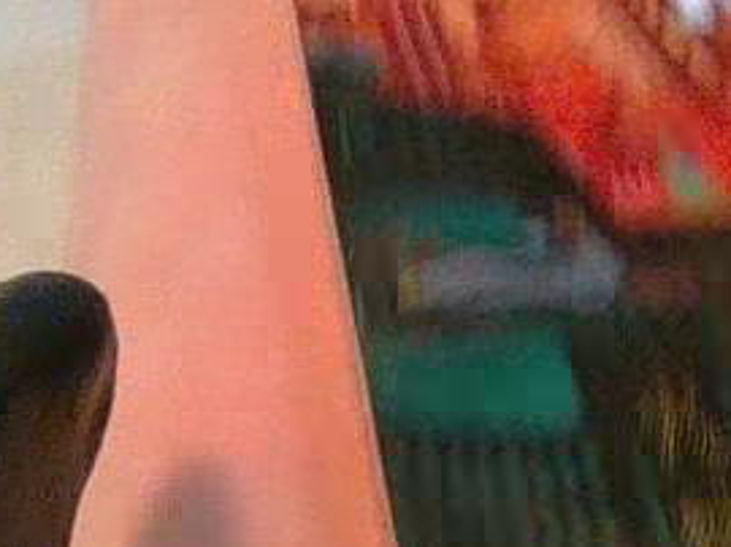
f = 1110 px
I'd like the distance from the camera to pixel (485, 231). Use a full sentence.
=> In camera coordinates, pixel (485, 231) has a depth of 13.9 cm.
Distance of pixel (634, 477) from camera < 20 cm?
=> yes
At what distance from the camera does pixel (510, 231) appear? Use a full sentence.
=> Pixel (510, 231) lies at roughly 13.8 cm from the camera.
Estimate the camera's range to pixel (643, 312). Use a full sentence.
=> In this image, the depth of pixel (643, 312) is roughly 12.9 cm.
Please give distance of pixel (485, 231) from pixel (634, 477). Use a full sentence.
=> Pixel (634, 477) lies at a distance from pixel (485, 231) of about 3.7 cm.
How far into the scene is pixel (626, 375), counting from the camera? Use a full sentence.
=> In this image, the depth of pixel (626, 375) is roughly 12.4 cm.
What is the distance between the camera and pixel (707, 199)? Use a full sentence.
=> The estimated depth of pixel (707, 199) from the camera is 13.7 cm.
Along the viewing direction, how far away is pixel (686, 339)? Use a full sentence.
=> The estimated depth of pixel (686, 339) from the camera is 12.6 cm.
